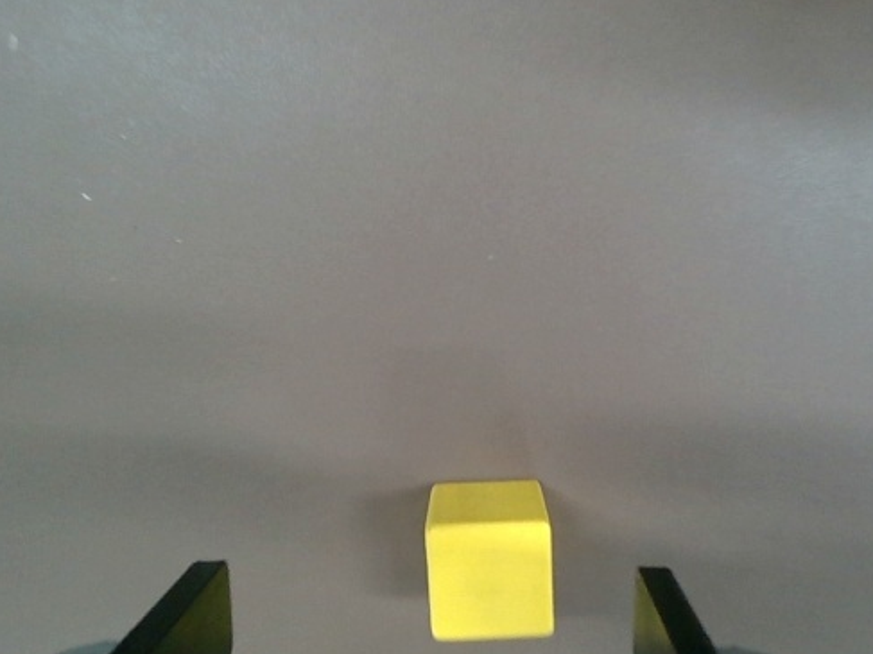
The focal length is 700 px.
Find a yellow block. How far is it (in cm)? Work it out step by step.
Position in the image: (486, 527)
Opposite edges: (486, 483), (491, 639)
Span in pixels = √((491 - 486)² + (639 - 483)²) = 156 px
Actual span ≈ 6.4 cm
Depth = focal length · actual span / span in pixels = 700 · 6.4 / 156 = 28.7 cm
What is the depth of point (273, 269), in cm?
30.0
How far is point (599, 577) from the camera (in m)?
0.321
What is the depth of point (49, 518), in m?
0.317
